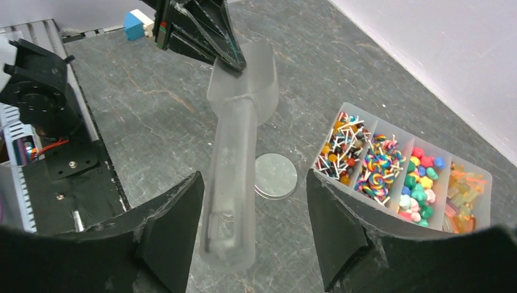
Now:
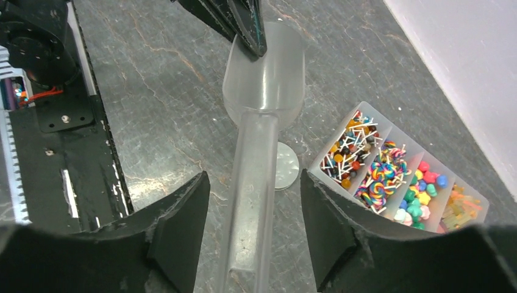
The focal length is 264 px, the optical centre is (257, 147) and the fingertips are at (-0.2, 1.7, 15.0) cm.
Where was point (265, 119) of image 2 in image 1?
[240, 102]
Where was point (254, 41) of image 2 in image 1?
[233, 59]
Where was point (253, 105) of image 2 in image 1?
[230, 96]
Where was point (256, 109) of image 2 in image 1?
[232, 98]
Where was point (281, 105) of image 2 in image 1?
[253, 88]
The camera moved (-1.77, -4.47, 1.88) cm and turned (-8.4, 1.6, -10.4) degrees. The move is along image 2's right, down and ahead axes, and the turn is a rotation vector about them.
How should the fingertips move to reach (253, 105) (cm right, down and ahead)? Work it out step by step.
Match in image 1: (230, 96)
Lens distortion: small
Without the rotation = (230, 96) rotated by (8.4, -1.6, 10.4) degrees = (235, 49)
Parallax in y = 49 - 105 = -56 px
Pixels from centre = 49 - 147 = -98 px
Depth = (focal length * move down - pixels from centre * move ahead) / parallax = (264 * (-4.47) - (-98) * 1.88) / (-56) = (-1180.08 - (-184.24)) / (-56) = -995.84 / (-56) = 17.8 cm
Right of the camera = (x - centre x) * depth / focal length = (253 - 257) * 17.8 / 264 = -0.3 cm
Down from the camera = (y - centre y) * depth / focal length = (105 - 147) * 17.8 / 264 = -2.8 cm
Offset = (right, down, depth) - fingertips = (-0.3, -2.8, 17.8) - (-0.2, 1.7, 15.0) = (-0.1, -4.5, 2.8) cm
Between the fingers? no
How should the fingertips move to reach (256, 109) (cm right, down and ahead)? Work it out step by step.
Match in image 1: (232, 98)
Lens distortion: small
Without the rotation = (232, 98) rotated by (8.4, -1.6, 10.4) degrees = (237, 52)
Parallax in y = 52 - 109 = -57 px
Pixels from centre = 52 - 147 = -95 px
Depth = (focal length * move down - pixels from centre * move ahead) / parallax = (264 * (-4.47) - (-95) * 1.88) / (-57) = (-1180.08 - (-178.6)) / (-57) = -1001.48 / (-57) = 17.6 cm
Right of the camera = (x - centre x) * depth / focal length = (256 - 257) * 17.6 / 264 = -0.1 cm
Down from the camera = (y - centre y) * depth / focal length = (109 - 147) * 17.6 / 264 = -2.5 cm
Offset = (right, down, depth) - fingertips = (-0.1, -2.5, 17.6) - (-0.2, 1.7, 15.0) = (0.1, -4.2, 2.6) cm
Between the fingers? no
